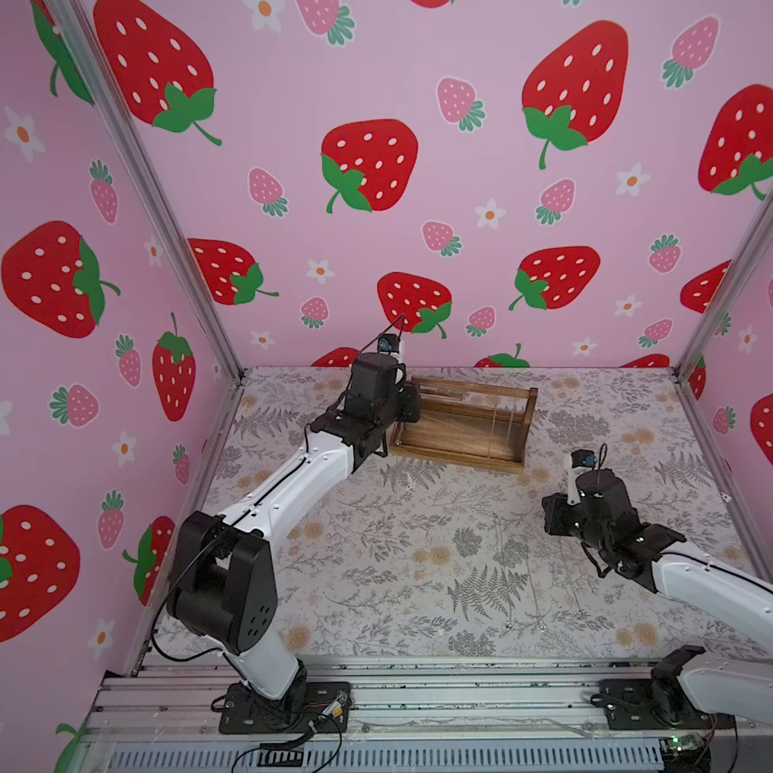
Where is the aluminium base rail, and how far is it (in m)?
(411, 716), 0.753 m
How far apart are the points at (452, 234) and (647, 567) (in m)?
0.735
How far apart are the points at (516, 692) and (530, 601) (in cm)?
15.2
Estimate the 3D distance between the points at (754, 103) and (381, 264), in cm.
73.9
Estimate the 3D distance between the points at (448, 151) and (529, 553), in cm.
77.6
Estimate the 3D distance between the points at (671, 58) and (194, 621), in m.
1.041
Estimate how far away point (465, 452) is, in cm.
105.7
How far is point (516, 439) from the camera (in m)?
1.072
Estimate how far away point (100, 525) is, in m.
0.774
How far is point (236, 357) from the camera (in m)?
1.235
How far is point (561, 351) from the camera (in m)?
1.234
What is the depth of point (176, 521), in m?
1.011
